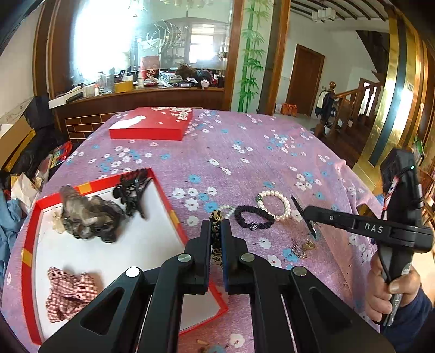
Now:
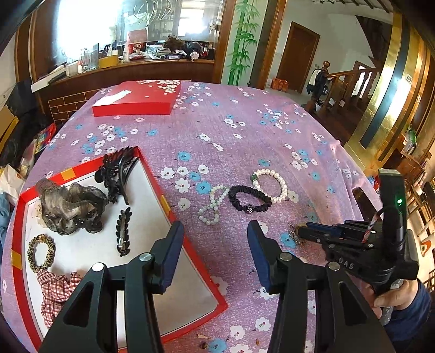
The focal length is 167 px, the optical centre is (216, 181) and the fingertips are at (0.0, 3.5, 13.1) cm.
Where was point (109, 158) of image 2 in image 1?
[125, 177]
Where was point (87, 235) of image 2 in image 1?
[101, 244]
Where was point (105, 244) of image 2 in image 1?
[118, 253]
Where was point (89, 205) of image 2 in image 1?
[107, 217]
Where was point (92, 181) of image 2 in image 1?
[109, 196]
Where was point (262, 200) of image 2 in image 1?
[266, 218]
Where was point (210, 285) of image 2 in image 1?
[214, 294]
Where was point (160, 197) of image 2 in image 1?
[171, 213]
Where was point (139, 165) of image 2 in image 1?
[152, 185]
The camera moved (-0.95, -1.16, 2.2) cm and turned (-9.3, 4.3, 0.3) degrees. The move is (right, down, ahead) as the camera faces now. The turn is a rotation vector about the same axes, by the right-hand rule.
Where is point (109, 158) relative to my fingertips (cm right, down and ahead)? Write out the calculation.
Same point in image 1: (125, 177)
Lens distortion: too large to triangulate
Depth by eye ≈ 21.1 cm
Right of the camera ≈ -16.0 cm
Down from the camera ≈ -3.4 cm
Offset = (right, down, depth) − fingertips = (-16.0, -3.4, 21.1) − (0.0, 3.5, 13.1) = (-16.0, -6.9, 8.0) cm
Is that point where the fingertips would close? no
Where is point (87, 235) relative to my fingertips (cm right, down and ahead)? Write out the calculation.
Same point in image 1: (101, 244)
Lens distortion: noticeable, but triangulation still works here
Without the rotation = (101, 244) rotated by (9.3, -4.3, -0.3) degrees = (88, 218)
Disparity in y = 218 − 235 = -17 px
Pixels from centre = 218 − 181 = 37 px
Depth = (focal length × move down − pixels from centre × move ahead) / disparity = (167 × (-1.16) − 37 × 2.2) / (-17) = (-193.72 − 81.4) / (-17) = -275.12 / (-17) = 16.2 cm
Right of the camera ≈ -16.9 cm
Down from the camera ≈ 7.0 cm
Offset = (right, down, depth) − fingertips = (-16.9, 7.0, 16.2) − (0.0, 3.5, 13.1) = (-16.9, 3.5, 3.1) cm
Is that point where the fingertips would close? no
